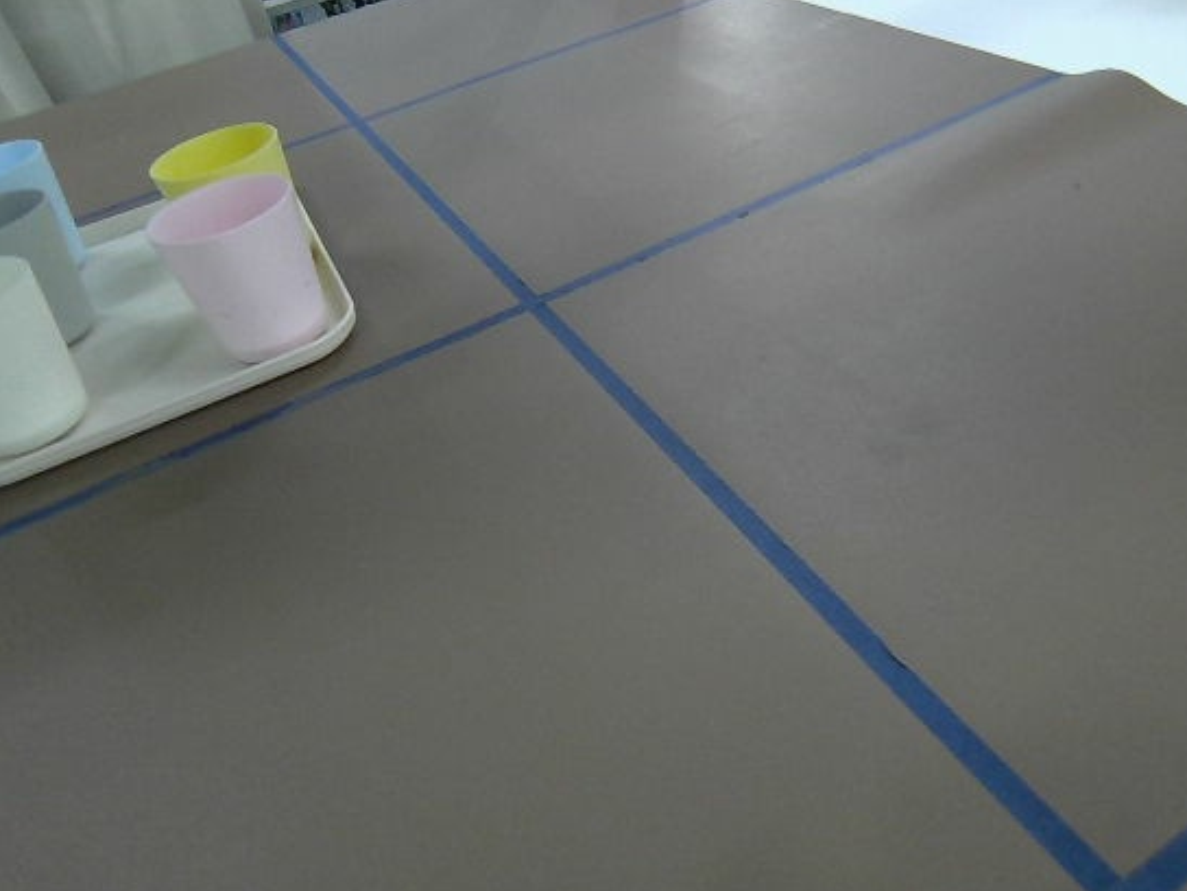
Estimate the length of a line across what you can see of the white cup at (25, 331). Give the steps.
Physical size: about 9.6 cm
Endpoints: (25, 260), (25, 450)
Size in the image = 450 - 260 = 190 px
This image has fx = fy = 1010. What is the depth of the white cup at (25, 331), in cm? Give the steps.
Depth = focal length * physical size / size in the image = 1010 * 9.6 / 190 = 51.0 cm
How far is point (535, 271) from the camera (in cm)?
59.1
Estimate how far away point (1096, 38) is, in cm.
99.3
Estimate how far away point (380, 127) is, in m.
0.84
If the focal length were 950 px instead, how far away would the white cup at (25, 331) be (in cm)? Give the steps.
Depth = focal length * physical size / size in the image = 950 * 9.6 / 190 = 48.0 cm
